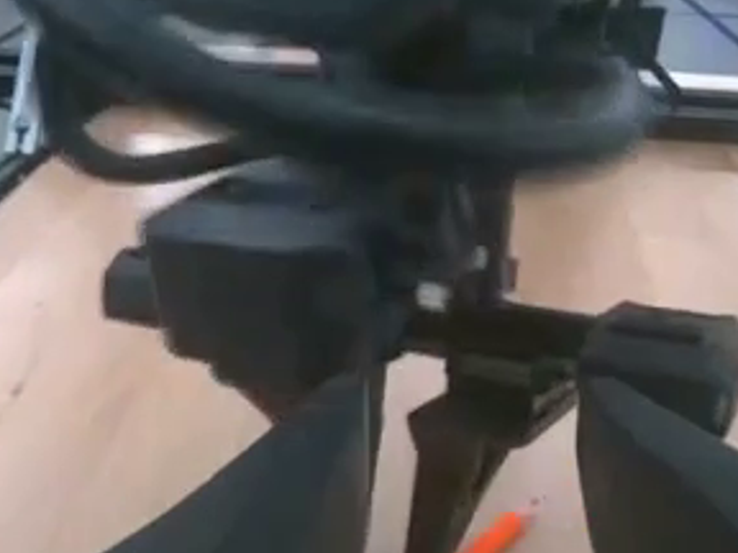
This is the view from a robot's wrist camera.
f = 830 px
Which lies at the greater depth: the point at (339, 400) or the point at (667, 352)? The point at (667, 352).
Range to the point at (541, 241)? Approximately 47.6 cm.
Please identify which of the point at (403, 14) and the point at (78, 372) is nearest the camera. The point at (403, 14).
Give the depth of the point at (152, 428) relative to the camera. Approximately 32.6 cm.
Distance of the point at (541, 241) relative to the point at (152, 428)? Approximately 25.0 cm.
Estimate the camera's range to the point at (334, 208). Approximately 17.6 cm.
